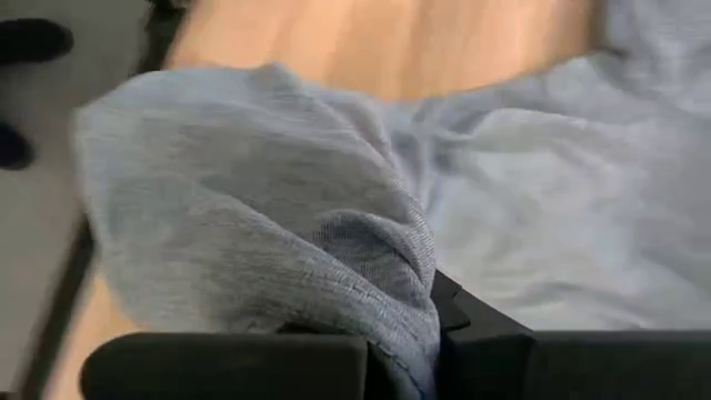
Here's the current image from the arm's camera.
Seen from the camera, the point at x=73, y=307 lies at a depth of 23.9 centimetres.
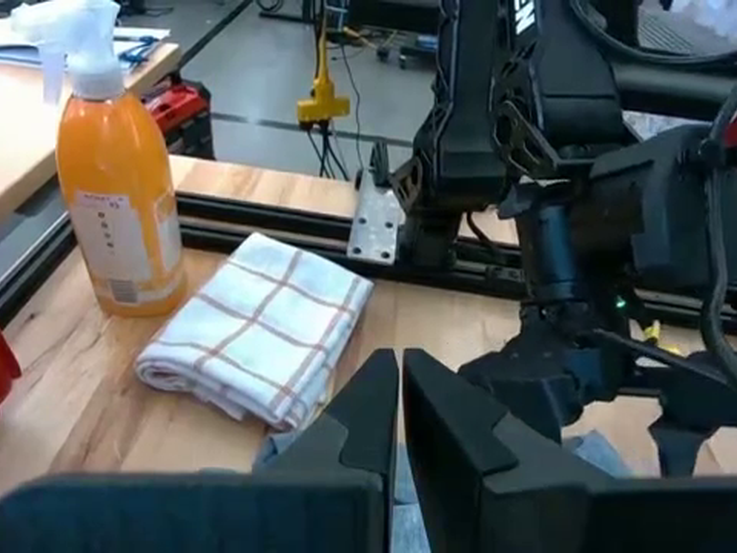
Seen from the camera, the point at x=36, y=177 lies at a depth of 54.2 centimetres.
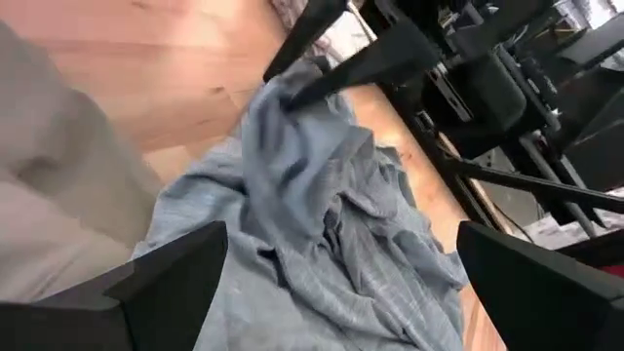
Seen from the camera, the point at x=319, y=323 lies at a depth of 22.2 centimetres.
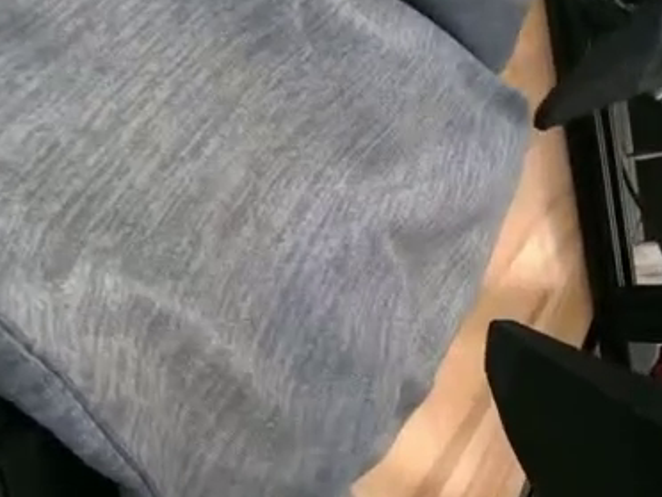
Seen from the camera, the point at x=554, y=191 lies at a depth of 39.3 centimetres.
